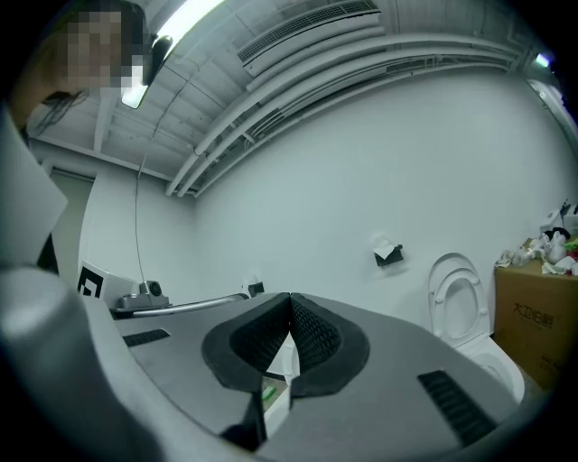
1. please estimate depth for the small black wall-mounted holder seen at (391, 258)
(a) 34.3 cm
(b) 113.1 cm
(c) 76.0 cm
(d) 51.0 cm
c
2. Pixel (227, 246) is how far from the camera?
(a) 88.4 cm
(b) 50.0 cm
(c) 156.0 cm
c
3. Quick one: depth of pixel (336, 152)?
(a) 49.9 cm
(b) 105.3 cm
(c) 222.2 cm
b
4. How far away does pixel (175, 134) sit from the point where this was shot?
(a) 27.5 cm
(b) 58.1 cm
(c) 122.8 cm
c
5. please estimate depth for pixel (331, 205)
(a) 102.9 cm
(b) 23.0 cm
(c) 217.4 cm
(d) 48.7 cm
a
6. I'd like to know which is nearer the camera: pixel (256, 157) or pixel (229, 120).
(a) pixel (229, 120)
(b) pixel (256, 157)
a
